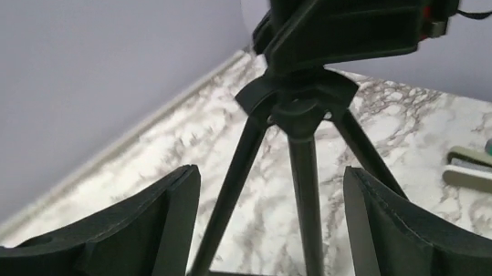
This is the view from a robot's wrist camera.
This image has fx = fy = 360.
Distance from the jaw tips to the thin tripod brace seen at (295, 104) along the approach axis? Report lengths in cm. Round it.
The fingertips would draw level with the thin tripod brace seen at (295, 104) after a forward move of 5 cm.
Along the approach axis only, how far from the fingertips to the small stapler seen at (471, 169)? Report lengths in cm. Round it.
Projected onto the approach axis, the distance from the fingertips to the small stapler seen at (471, 169) comes to 18 cm.
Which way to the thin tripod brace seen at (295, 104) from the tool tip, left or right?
To line up with the thin tripod brace seen at (295, 104), the gripper must shift right.
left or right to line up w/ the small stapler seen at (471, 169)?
Relative to my fingers, the small stapler seen at (471, 169) is on my right.
